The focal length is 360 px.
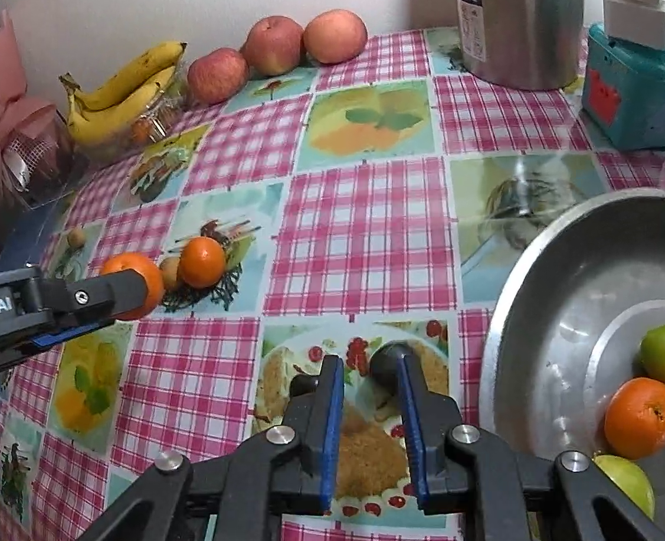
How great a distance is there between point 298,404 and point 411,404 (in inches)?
1.21

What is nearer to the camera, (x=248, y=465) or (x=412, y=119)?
(x=248, y=465)

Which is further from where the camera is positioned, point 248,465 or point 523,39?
point 523,39

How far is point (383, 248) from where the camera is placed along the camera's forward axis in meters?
0.230

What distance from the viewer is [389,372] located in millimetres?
179

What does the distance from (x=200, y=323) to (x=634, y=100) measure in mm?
351

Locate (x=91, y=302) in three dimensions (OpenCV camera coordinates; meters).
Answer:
(-0.095, 0.012, 0.119)

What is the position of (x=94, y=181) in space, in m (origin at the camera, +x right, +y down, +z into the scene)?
(-0.349, -0.127, 0.433)

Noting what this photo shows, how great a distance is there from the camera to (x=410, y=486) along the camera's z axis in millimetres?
155

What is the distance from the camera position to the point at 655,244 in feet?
0.515

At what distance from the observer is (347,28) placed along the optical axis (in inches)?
13.22

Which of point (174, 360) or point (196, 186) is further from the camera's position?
point (196, 186)

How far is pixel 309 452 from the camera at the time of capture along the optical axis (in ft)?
0.241

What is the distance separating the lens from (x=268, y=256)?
257mm

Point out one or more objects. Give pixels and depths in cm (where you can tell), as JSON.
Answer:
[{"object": "tangerine", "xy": [641, 418], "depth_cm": 10.5}, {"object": "teal box", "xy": [641, 94], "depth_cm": 15.7}, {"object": "dark round fruit", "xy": [387, 360]}, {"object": "bouquet", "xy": [2, 127]}, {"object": "steel bowl", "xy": [563, 280], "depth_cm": 16.9}]

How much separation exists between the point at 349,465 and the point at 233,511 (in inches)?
5.25

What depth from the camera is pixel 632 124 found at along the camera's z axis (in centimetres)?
18.1

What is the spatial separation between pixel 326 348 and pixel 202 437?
101 millimetres
